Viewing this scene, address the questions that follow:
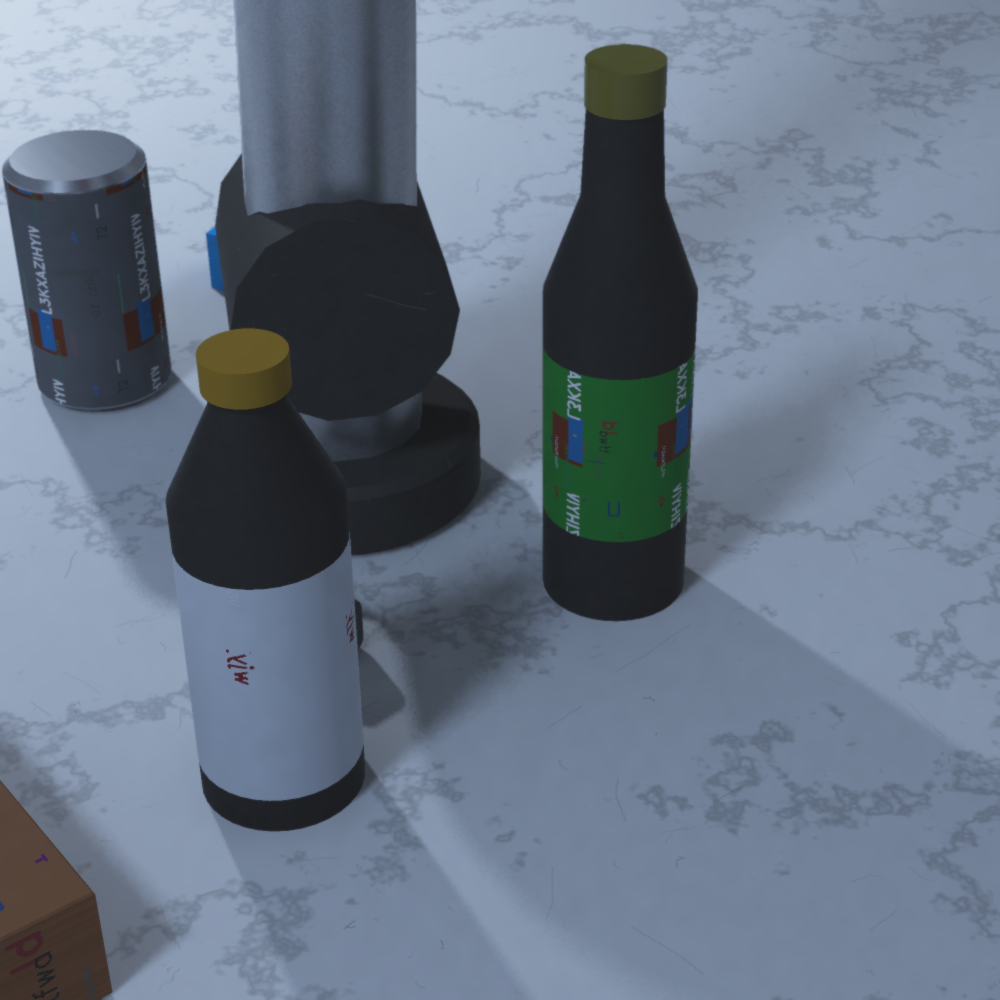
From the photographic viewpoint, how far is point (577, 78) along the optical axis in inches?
51.26

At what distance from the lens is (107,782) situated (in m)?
0.731

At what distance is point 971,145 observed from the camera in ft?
3.949

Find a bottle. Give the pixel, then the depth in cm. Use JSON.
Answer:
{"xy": [618, 360], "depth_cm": 74.0}

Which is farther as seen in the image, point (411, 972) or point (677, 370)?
point (677, 370)

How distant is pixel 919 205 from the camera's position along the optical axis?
1.134 metres

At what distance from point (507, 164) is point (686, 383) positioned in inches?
18.10

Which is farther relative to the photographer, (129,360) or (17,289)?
(17,289)

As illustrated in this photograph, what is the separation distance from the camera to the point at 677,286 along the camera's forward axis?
29.04 inches

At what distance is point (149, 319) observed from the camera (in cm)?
93.9

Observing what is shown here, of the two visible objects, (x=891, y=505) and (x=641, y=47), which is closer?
(x=641, y=47)

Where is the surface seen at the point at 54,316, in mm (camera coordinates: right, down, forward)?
(-209, -86, 922)

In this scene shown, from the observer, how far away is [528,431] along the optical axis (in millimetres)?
933

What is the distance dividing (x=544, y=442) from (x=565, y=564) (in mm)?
53

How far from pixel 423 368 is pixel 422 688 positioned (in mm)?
135

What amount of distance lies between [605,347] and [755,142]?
515 millimetres

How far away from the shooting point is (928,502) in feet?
2.884

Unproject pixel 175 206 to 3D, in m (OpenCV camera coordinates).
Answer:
(-0.190, -0.171, 1.145)
